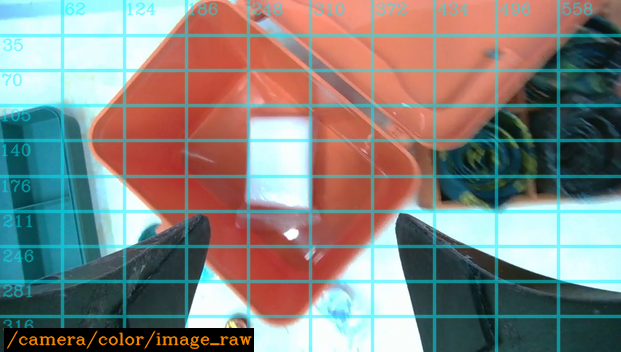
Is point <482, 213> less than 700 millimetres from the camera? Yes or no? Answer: yes
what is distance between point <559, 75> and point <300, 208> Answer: approx. 260 millimetres
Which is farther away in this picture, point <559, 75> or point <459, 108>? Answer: point <559, 75>
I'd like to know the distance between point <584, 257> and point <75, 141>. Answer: approx. 568 millimetres
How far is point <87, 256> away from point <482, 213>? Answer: approx. 427 millimetres
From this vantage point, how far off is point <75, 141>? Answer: approx. 362 millimetres
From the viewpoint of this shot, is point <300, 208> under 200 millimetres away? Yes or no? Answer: no
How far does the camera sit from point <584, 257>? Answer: approx. 320 millimetres
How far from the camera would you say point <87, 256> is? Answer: approx. 341 millimetres
